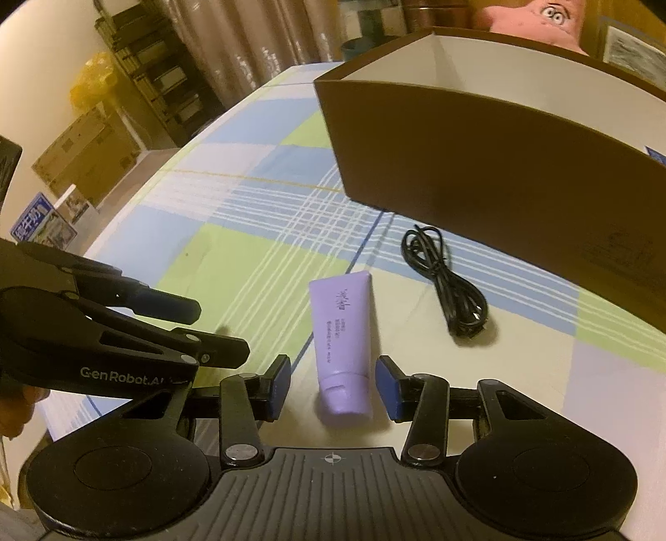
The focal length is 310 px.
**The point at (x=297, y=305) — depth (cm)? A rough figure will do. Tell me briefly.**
Relative to the camera, the point at (x=297, y=305) sits at a depth of 23 centimetres.

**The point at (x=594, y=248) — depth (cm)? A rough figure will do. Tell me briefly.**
Relative to the camera, the point at (x=594, y=248) sits at a depth of 15 centimetres.

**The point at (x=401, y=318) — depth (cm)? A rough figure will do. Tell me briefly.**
Relative to the camera, the point at (x=401, y=318) sits at a depth of 20 centimetres.

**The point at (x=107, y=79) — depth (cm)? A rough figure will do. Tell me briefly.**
Relative to the camera, the point at (x=107, y=79) sits at a depth of 116 centimetres.

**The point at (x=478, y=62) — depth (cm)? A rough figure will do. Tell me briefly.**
Relative to the camera, the point at (x=478, y=62) sits at a depth of 28 centimetres.

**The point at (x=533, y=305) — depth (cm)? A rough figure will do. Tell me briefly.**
Relative to the camera, the point at (x=533, y=305) sits at a depth of 18 centimetres.

